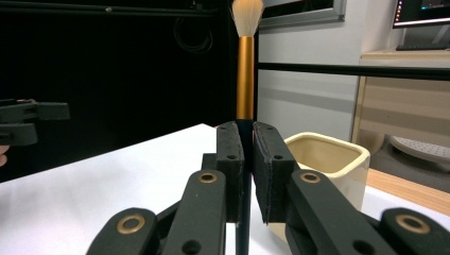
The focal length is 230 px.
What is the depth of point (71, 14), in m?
1.03
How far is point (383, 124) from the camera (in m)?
1.25
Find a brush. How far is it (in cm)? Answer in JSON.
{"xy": [247, 22], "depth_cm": 10.0}
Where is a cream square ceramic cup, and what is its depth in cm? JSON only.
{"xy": [324, 154], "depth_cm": 27.0}
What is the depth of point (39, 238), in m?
0.28
